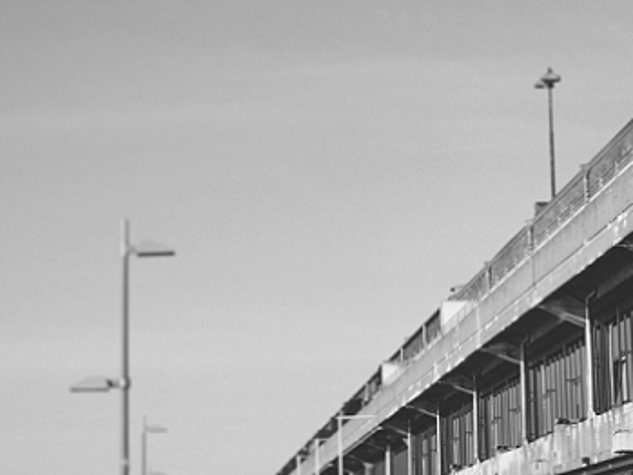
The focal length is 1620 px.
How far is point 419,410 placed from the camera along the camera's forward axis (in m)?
65.1

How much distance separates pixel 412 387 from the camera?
6331 cm

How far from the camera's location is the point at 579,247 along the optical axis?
37453 millimetres

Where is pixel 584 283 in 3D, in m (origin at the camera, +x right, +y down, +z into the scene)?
(6.52, 1.12, 39.07)

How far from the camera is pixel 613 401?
3841 cm

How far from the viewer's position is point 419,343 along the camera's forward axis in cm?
6406

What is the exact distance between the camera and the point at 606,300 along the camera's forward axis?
3919 cm

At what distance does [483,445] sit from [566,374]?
1171 centimetres

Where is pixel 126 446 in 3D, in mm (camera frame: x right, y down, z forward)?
(-4582, 5063, 39433)

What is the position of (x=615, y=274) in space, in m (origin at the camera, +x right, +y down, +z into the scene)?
(6.98, 0.86, 37.48)

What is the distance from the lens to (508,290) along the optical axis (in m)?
45.8

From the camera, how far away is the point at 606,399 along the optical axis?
3898 cm

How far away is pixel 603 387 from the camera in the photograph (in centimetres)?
3934
